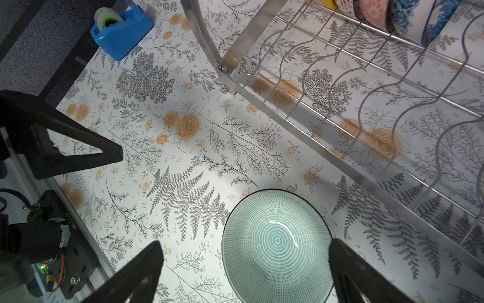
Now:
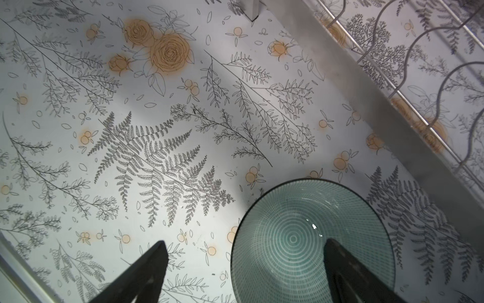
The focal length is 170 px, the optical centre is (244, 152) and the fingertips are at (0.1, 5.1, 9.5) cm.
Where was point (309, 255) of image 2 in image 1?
[291, 253]
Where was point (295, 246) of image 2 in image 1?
[280, 246]
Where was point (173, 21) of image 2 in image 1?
[189, 107]
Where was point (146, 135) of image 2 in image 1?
[177, 179]
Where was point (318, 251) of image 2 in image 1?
[297, 249]
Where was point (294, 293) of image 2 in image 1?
[279, 282]
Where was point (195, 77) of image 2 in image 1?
[203, 137]
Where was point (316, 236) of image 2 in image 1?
[294, 237]
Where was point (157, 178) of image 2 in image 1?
[185, 207]
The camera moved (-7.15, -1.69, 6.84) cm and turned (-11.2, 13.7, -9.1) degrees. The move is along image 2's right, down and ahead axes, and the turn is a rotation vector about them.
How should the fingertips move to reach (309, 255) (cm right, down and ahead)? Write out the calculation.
In image 1: (291, 253)
Lens distortion: small
With the camera's turn undone = (291, 253) rotated by (11.2, -13.7, 9.1) degrees = (235, 213)
Parallax in x = 235 - 309 = -74 px
Pixels from centre = 235 - 244 = -9 px
Depth = (focal length * move right - pixels from centre * move ahead) / parallax = (170 * (-7.15) - (-9) * 6.84) / (-74) = (-1215.5 - (-61.56)) / (-74) = -1153.94 / (-74) = 15.6 cm
Right of the camera ≈ 6.1 cm
Down from the camera ≈ 8.8 cm
Offset = (right, down, depth) - fingertips = (6.1, 8.8, 15.6) - (0.1, 5.1, 9.5) = (6.0, 3.7, 6.1) cm
Between the fingers? no
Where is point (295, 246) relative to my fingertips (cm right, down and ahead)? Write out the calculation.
In image 1: (280, 246)
Lens distortion: small
With the camera's turn undone = (280, 246) rotated by (11.2, -13.7, 9.1) degrees = (226, 207)
Parallax in x = 226 - 295 = -69 px
Pixels from centre = 226 - 244 = -18 px
Depth = (focal length * move right - pixels from centre * move ahead) / parallax = (170 * (-7.15) - (-18) * 6.84) / (-69) = (-1215.5 - (-123.12)) / (-69) = -1092.38 / (-69) = 15.8 cm
Right of the camera ≈ 4.8 cm
Down from the camera ≈ 8.1 cm
Offset = (right, down, depth) - fingertips = (4.8, 8.1, 15.8) - (0.1, 5.1, 9.5) = (4.7, 3.0, 6.3) cm
Between the fingers? no
